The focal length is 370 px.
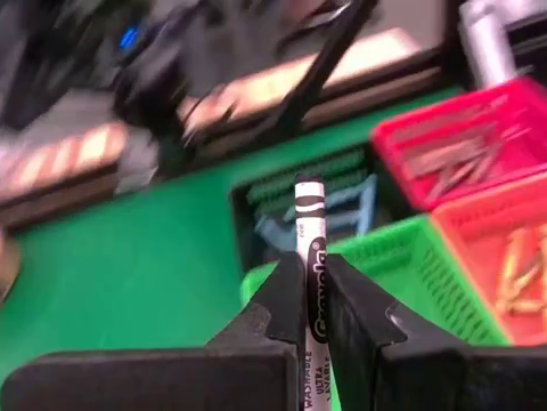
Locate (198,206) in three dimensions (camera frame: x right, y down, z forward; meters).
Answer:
(-0.087, 0.001, 0.430)

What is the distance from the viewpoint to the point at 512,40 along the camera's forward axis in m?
0.45

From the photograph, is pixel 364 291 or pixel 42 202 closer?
pixel 364 291

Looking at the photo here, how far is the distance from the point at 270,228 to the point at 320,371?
273 mm

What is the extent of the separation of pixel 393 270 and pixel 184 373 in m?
0.29

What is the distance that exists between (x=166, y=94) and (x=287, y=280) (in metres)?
0.36

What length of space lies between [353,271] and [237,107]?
45.9cm

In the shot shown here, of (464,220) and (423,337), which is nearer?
(423,337)

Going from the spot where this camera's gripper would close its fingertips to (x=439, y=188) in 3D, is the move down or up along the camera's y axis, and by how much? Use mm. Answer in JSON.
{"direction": "up", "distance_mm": 36}

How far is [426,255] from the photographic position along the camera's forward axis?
27.9 centimetres

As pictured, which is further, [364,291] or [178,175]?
[178,175]

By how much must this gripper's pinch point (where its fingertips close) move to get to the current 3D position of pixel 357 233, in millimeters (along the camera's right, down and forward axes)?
(65, 6, 230)

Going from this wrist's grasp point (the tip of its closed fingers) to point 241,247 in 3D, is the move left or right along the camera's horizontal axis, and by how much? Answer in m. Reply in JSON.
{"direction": "left", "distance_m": 0.039}

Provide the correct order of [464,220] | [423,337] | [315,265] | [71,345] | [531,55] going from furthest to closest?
[531,55], [71,345], [464,220], [315,265], [423,337]

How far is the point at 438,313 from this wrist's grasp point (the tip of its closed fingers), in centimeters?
21.7

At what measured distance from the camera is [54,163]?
57.0cm

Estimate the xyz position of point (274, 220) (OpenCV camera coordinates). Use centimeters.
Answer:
(0.1, 1.6, 37.1)

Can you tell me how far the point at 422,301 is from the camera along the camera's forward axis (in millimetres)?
291

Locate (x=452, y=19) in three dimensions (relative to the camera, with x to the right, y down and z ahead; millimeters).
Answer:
(192, -198, 390)

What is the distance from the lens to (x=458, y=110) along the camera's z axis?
1.164 ft

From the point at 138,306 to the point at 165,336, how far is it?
0.159ft

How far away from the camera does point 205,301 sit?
0.34 m

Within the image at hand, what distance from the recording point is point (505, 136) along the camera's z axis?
368 millimetres

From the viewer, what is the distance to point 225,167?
18.18 inches

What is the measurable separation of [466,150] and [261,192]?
0.693ft

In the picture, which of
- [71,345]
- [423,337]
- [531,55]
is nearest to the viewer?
[423,337]

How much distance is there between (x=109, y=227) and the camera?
1.446 ft
